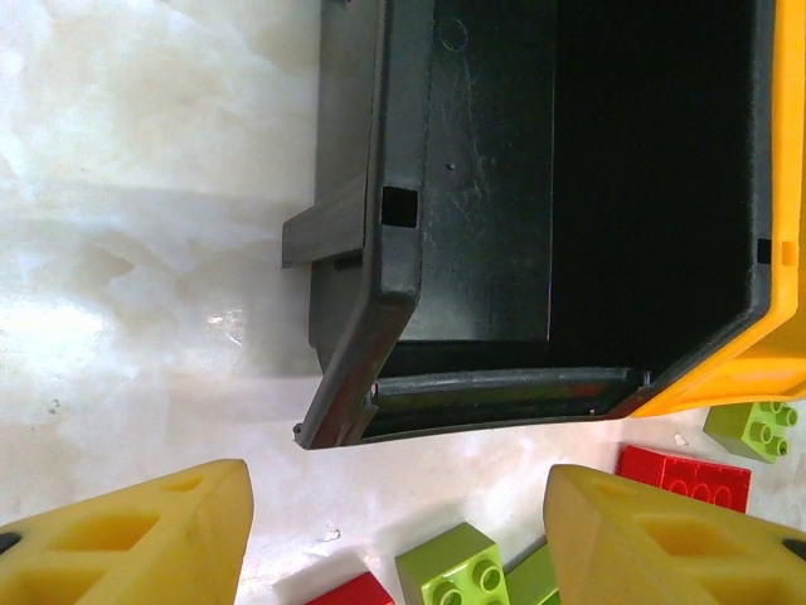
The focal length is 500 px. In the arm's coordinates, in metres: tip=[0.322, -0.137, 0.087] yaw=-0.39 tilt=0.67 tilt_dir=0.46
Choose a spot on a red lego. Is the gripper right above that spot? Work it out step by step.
Red lego: pixel (709, 482)
Spot straight below the gripper: (328, 442)
Offset right in the image ~ 0.184 m
Offset up in the image ~ -0.039 m
Image right, in the arm's axes = (cos(yaw), sin(yaw)) = (cos(-0.39), sin(-0.39)) = (0.925, -0.380)
Image up, in the arm's axes = (-sin(yaw), cos(yaw)) = (0.380, 0.925)
Move = offset right * image right + offset up * image up = 0.184 * (0.925, -0.380) + (-0.039) * (0.380, 0.925) = (0.155, -0.106) m
Goal = tip + move = (0.322, -0.137) + (0.155, -0.106) = (0.477, -0.243) m
Length of the move = sqrt(0.155**2 + (-0.106)**2) = 0.188 m
Lined up (within 0.02 m)? 0.188 >= 0.02, so no
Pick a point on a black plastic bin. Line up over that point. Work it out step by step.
Black plastic bin: pixel (533, 236)
Spot straight below the gripper: (328, 442)
Offset right in the image ~ 0.094 m
Offset up in the image ~ 0.066 m
Image right, in the arm's axes = (cos(yaw), sin(yaw)) = (cos(-0.39), sin(-0.39)) = (0.925, -0.380)
Image up, in the arm's axes = (-sin(yaw), cos(yaw)) = (0.380, 0.925)
Move = offset right * image right + offset up * image up = 0.094 * (0.925, -0.380) + 0.066 * (0.380, 0.925) = (0.112, 0.025) m
Goal = tip + move = (0.322, -0.137) + (0.112, 0.025) = (0.434, -0.112) m
Length of the move = sqrt(0.112**2 + 0.025**2) = 0.115 m
Lined up to begin with (within 0.02 m)? 0.115 >= 0.02, so no
